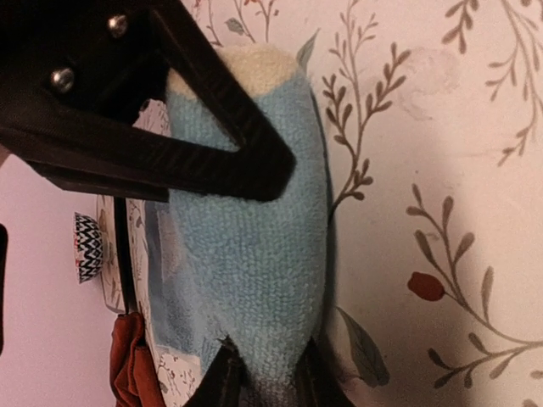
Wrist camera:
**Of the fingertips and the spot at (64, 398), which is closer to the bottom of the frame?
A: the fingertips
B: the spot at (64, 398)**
B: the spot at (64, 398)

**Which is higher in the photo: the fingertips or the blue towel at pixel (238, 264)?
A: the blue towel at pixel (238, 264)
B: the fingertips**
A: the blue towel at pixel (238, 264)

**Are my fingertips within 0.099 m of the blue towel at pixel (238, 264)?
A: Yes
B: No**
A: Yes

